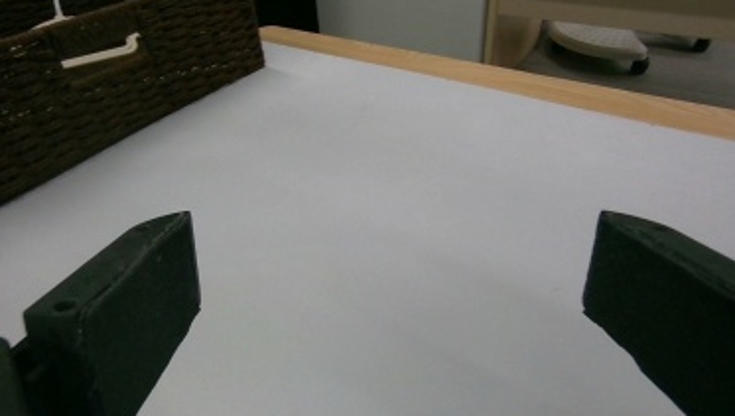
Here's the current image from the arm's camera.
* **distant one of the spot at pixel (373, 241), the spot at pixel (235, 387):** The spot at pixel (373, 241).
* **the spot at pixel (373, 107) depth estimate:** 44.7 cm.
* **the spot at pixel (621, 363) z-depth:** 22.8 cm.
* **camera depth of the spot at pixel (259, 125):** 44.0 cm.
